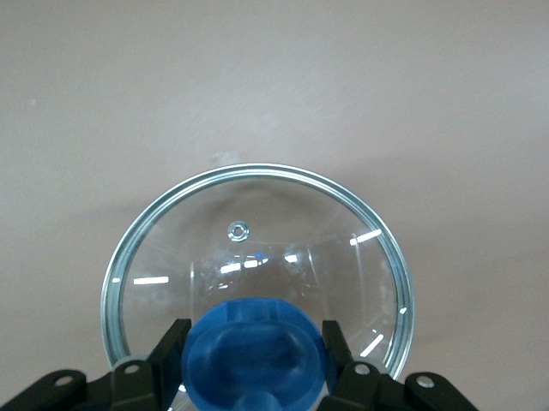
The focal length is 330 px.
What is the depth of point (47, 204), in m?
0.268
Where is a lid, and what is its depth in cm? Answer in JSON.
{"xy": [243, 230], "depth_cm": 26.6}
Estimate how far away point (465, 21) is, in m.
0.257
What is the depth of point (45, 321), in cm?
28.3
